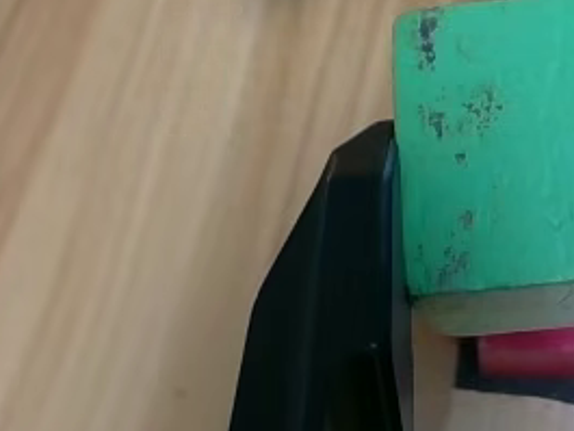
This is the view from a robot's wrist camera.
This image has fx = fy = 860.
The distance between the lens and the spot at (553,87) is 11.2 cm.
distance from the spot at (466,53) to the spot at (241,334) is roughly 15.3 cm
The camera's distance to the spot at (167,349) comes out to 25.8 cm.
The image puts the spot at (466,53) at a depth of 11.7 cm.
